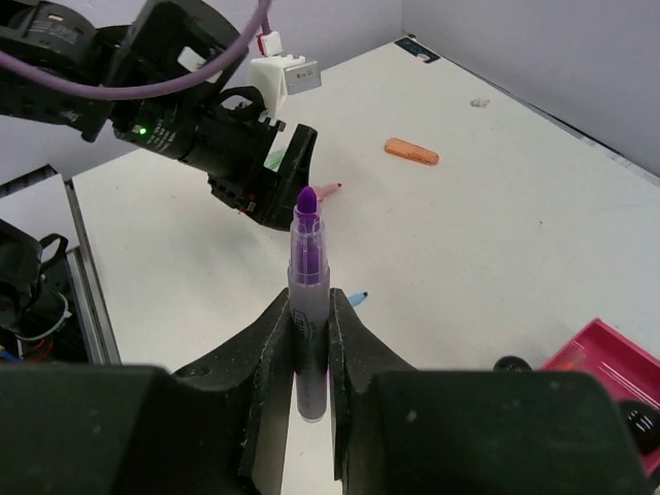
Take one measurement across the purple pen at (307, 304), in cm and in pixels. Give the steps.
Actual size ≈ 1.1 cm
Endpoints: (290, 304), (329, 304)
Apparent size = 329 - 290 = 39 px
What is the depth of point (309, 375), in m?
0.126
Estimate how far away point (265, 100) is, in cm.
36.5
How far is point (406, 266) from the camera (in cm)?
50.2
